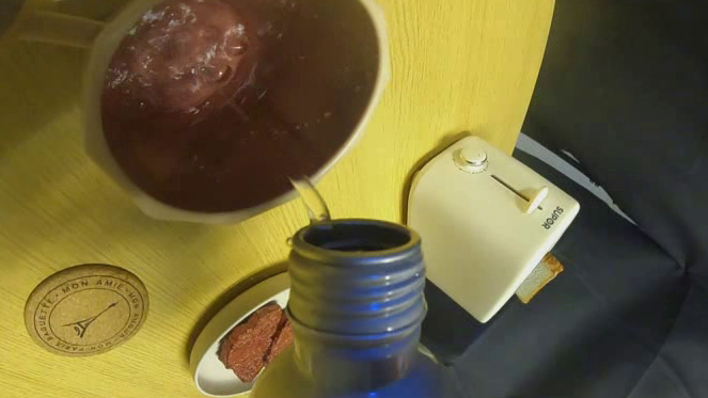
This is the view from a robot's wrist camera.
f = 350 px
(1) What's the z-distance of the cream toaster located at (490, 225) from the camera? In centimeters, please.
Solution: 33.3 cm
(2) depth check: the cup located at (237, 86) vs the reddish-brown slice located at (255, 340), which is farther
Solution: the reddish-brown slice
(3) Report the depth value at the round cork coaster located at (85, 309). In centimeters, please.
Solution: 19.1 cm
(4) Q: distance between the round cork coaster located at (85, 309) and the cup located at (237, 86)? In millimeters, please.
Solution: 206 mm
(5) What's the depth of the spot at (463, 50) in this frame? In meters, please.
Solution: 0.322 m
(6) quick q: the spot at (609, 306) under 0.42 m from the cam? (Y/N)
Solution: N
